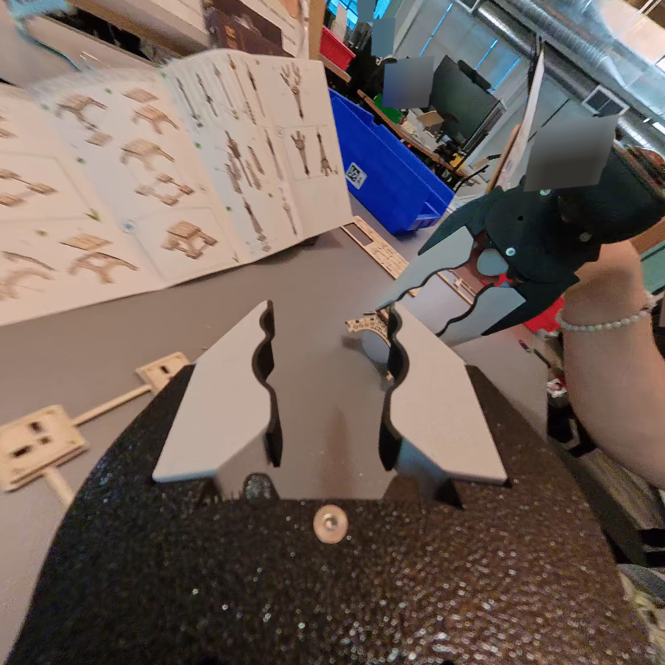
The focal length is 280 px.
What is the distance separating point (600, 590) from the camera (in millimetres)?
46

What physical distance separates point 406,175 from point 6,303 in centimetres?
52.0

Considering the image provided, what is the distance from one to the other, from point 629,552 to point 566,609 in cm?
57.8

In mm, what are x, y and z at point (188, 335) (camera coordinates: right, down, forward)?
(-95, 2, 185)

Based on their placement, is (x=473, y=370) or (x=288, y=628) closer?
(x=288, y=628)

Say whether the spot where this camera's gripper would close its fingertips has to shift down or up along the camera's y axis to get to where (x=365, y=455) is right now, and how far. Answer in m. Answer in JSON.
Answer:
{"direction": "down", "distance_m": 0.105}

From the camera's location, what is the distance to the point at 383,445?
3.02 inches

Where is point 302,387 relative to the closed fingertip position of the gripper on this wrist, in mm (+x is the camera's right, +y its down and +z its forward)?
(-23, 56, 59)

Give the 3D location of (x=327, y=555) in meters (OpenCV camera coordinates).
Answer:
(-0.001, 0.037, 0.046)

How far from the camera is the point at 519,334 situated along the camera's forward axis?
0.630 metres

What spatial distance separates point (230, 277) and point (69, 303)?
0.107 meters

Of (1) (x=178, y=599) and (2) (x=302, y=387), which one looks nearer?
(1) (x=178, y=599)

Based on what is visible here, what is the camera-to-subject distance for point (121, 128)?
204mm

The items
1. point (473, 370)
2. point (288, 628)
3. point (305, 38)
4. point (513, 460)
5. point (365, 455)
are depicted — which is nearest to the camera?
point (288, 628)

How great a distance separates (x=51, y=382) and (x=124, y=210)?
0.420 feet

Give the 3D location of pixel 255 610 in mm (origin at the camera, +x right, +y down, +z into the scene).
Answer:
(-11, 40, 41)

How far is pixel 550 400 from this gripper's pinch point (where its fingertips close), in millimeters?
1126

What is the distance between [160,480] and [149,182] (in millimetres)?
227

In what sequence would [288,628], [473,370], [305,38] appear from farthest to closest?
[305,38], [473,370], [288,628]

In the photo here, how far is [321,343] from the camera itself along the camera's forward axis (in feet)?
0.828

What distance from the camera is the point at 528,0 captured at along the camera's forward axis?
4.111m

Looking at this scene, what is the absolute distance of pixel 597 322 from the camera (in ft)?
0.878

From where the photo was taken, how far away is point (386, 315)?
261 millimetres

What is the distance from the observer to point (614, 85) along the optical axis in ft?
13.242

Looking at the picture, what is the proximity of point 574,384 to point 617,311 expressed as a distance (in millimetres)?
104

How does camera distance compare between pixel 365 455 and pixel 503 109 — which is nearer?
pixel 365 455

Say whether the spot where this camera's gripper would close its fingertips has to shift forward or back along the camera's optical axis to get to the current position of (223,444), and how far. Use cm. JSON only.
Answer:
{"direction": "back", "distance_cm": 8.5}
